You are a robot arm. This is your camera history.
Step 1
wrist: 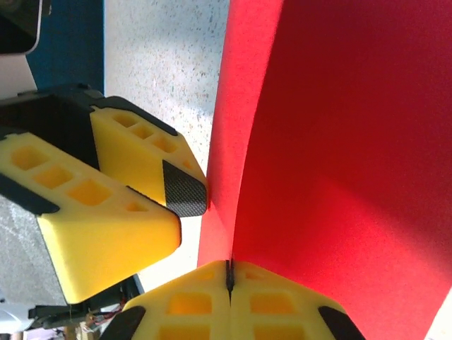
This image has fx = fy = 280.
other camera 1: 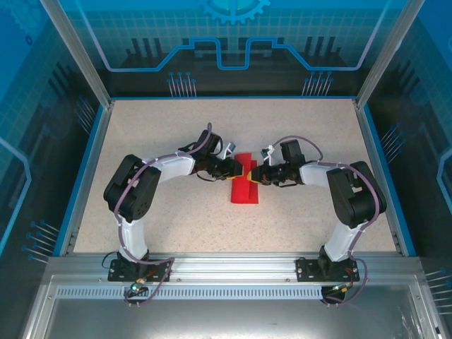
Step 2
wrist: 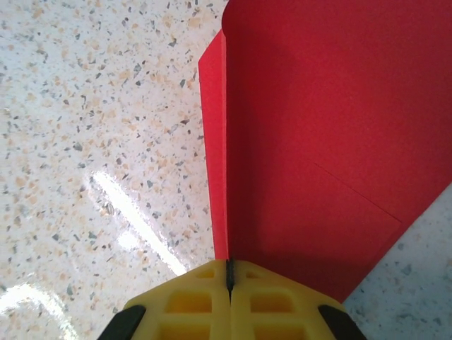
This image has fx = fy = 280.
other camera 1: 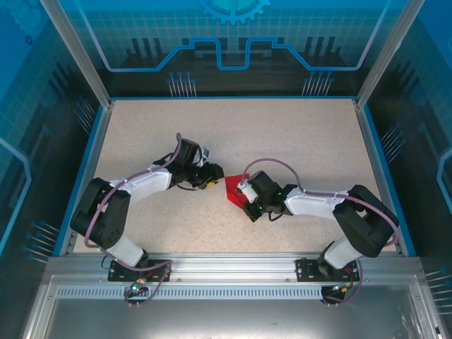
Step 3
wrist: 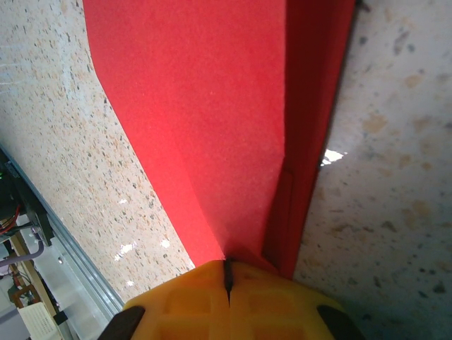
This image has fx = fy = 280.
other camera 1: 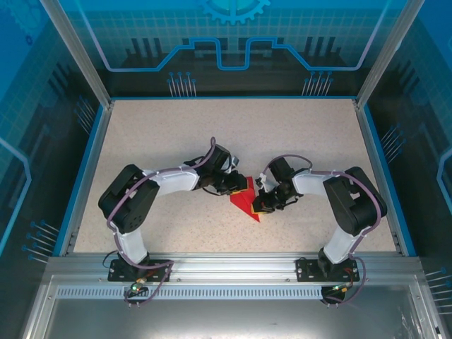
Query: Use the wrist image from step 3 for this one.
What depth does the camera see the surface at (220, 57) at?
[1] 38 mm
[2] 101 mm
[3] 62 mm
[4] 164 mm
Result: 3
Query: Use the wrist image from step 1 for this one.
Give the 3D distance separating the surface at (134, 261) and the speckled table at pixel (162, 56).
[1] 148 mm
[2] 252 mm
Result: 2
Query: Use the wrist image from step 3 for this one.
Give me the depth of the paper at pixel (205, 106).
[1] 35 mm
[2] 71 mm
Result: 2
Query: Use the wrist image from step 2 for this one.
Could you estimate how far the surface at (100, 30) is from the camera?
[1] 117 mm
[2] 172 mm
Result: 1
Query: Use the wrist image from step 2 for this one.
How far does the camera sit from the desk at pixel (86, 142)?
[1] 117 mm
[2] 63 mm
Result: 1
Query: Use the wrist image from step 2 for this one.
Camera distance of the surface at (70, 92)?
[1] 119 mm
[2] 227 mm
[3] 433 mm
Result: 1
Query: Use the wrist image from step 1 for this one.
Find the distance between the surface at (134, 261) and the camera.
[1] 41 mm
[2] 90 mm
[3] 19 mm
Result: 2
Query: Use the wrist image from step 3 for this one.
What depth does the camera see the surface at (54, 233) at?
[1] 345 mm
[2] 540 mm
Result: 1
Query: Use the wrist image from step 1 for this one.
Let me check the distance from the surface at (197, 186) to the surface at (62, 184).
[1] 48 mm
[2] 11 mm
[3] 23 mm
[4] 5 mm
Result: 1
